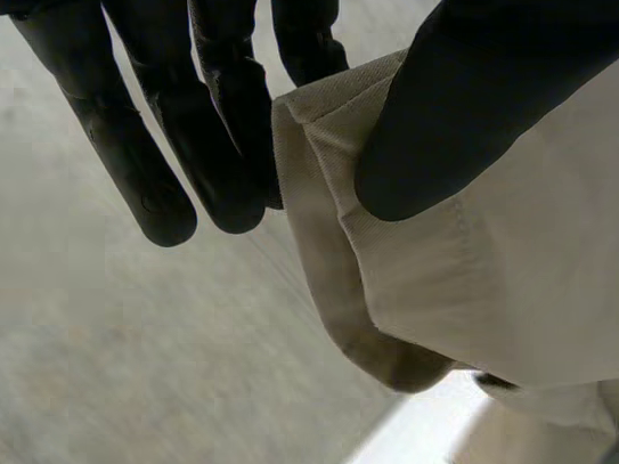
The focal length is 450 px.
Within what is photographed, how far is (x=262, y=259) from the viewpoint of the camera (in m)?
0.731

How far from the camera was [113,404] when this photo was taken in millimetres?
651

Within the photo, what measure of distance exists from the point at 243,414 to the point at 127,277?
0.281m

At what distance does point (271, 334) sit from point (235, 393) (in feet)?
0.354

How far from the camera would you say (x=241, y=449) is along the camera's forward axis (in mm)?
686

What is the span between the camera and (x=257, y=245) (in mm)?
731

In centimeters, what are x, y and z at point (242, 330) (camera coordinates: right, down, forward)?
(-10.8, 15.7, 71.0)

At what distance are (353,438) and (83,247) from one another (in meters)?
0.526

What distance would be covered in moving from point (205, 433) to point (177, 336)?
0.156m

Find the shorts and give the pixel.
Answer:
(379, 291)

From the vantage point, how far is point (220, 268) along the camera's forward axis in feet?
2.338

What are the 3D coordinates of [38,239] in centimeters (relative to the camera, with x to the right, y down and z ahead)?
(-40.6, 1.2, 64.8)

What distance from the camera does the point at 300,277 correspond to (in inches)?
29.28

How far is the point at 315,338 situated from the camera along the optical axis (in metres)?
0.737

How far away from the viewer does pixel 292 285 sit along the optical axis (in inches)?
29.06
